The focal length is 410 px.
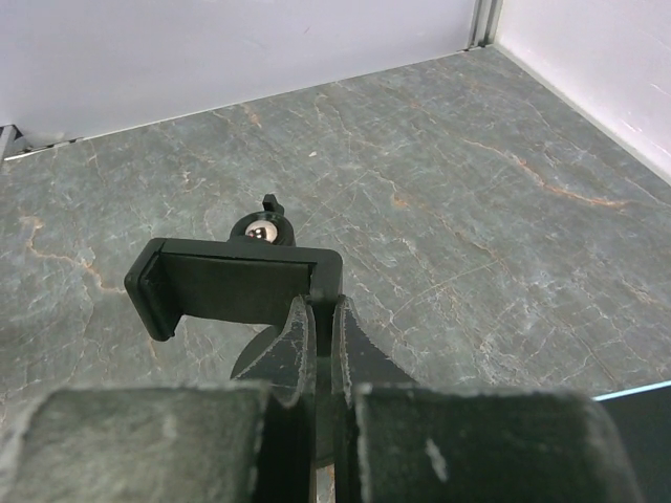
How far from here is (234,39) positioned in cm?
57.6

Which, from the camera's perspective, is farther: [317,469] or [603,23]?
[603,23]

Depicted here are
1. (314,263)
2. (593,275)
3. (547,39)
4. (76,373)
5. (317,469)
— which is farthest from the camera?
(547,39)

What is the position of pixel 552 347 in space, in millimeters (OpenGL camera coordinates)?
(169, -74, -315)

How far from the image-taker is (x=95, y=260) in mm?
403

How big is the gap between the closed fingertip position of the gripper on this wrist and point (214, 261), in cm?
4.6

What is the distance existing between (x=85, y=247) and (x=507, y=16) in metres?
0.661

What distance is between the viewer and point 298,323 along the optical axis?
0.117 meters

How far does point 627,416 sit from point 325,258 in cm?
25.6

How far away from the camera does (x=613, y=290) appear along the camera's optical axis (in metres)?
0.342

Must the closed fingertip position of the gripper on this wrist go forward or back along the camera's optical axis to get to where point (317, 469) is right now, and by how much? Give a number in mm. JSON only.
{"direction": "back", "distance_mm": 85}

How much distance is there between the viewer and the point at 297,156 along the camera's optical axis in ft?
1.583

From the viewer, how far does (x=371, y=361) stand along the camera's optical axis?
90 mm

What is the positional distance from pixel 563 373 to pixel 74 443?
33.9 cm

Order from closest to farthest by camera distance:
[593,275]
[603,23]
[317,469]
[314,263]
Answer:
[317,469] → [314,263] → [593,275] → [603,23]

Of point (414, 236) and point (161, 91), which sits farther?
point (161, 91)

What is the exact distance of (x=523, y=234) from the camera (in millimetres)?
386

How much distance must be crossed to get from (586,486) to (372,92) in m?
0.579

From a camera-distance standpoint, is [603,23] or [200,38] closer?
[603,23]

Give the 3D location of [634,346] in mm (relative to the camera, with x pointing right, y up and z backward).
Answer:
(230, -72, -310)

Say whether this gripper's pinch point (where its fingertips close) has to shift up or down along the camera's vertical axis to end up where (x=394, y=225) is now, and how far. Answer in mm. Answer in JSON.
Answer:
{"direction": "up", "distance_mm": 47}

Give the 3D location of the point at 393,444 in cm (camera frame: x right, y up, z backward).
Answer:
(0.5, -1.5, -3.2)

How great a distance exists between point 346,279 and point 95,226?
10.91 inches

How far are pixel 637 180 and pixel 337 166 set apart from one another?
31.5cm

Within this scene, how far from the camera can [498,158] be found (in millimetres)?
456

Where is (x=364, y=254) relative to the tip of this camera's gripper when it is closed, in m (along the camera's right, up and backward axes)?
(0.031, 0.019, -0.236)

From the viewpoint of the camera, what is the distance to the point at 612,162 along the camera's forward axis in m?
0.439
